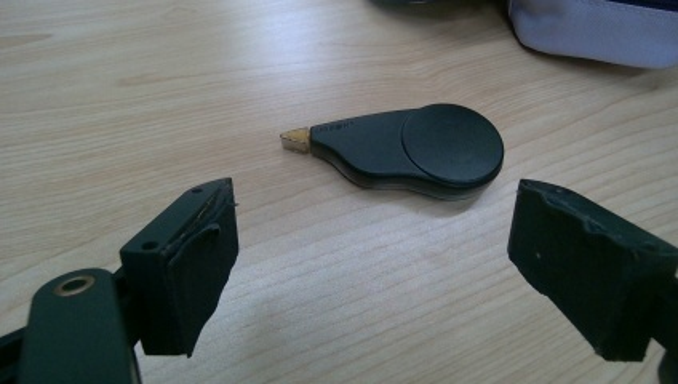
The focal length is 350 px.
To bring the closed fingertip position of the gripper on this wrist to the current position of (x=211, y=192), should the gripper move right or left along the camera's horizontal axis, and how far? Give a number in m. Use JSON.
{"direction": "left", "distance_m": 0.042}

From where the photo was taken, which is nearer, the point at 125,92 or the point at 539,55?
the point at 125,92

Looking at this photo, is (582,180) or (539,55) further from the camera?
(539,55)

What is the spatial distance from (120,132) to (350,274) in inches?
5.25

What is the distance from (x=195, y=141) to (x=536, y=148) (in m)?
0.18

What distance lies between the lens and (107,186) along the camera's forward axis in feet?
0.51

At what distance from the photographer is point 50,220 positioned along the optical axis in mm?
146

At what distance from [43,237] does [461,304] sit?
6.80 inches

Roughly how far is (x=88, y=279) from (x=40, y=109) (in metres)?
0.16

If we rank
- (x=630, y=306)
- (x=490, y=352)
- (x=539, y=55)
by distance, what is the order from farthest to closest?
1. (x=539, y=55)
2. (x=490, y=352)
3. (x=630, y=306)

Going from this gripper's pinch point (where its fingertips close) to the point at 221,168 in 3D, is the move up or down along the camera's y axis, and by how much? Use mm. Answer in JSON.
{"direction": "up", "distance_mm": 19}

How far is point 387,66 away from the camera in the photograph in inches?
8.24

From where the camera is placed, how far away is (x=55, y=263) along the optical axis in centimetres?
13.7

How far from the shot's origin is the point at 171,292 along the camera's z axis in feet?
0.22

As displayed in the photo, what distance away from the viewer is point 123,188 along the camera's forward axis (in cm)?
15.6

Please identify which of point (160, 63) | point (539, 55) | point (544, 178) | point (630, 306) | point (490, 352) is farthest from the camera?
point (539, 55)

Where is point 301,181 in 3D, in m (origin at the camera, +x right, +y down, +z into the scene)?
(-0.018, -0.005, 0.164)

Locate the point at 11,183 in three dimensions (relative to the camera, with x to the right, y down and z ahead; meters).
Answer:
(-0.146, -0.004, 0.154)

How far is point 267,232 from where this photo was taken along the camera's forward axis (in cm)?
14.9

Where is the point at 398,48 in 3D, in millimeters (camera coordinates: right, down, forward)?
(38, -91, 219)

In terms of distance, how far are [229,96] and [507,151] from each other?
15.1 cm

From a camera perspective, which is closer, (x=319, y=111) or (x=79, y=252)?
(x=79, y=252)

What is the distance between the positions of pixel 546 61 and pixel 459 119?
105 millimetres

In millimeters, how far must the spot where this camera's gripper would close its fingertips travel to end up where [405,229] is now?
46

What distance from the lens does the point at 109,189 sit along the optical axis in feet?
0.51

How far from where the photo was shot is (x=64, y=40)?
203 mm

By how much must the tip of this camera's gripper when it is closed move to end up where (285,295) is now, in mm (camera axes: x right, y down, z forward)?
(-31, 33, 23)
